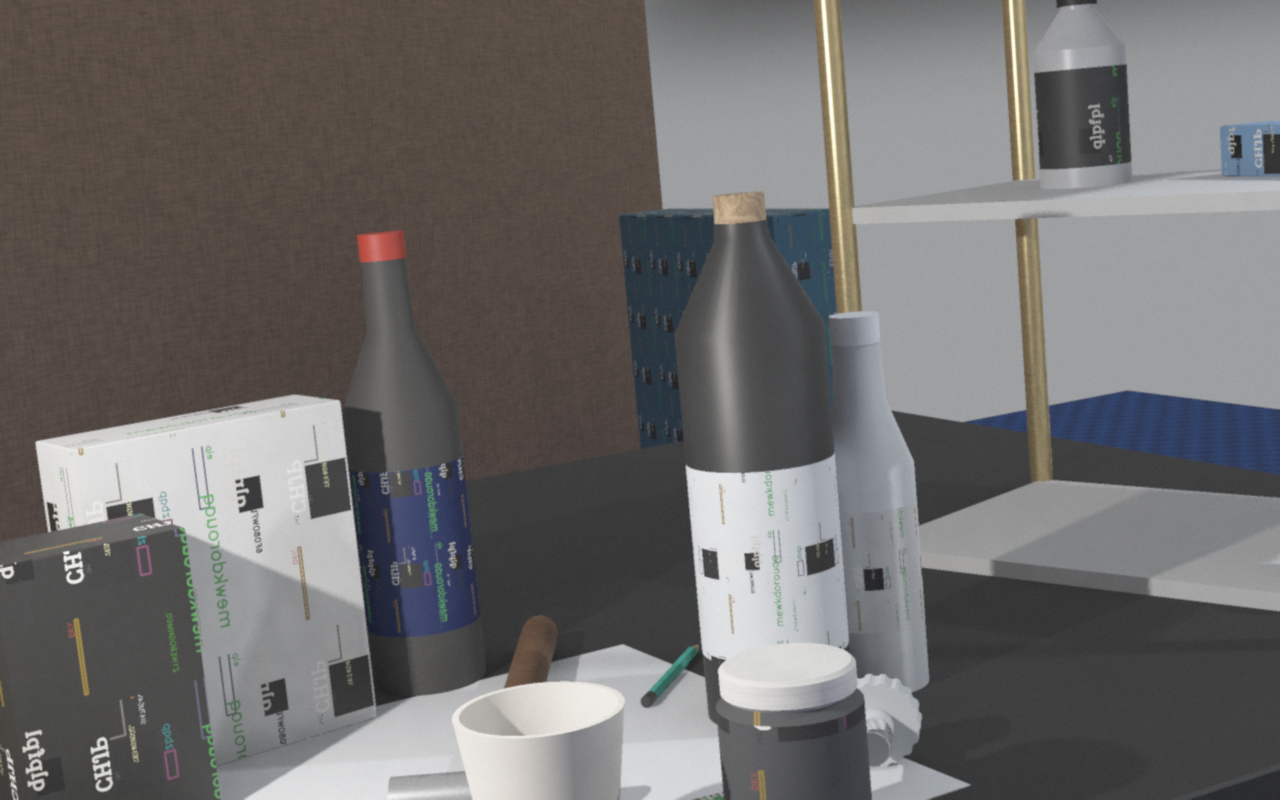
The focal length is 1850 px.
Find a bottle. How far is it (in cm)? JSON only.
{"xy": [1082, 101], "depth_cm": 138.8}
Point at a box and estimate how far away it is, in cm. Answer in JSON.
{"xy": [244, 554], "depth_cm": 110.9}
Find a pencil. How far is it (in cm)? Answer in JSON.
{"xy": [669, 677], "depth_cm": 118.1}
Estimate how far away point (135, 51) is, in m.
4.271
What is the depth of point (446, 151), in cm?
523.9
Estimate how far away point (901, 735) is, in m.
1.001
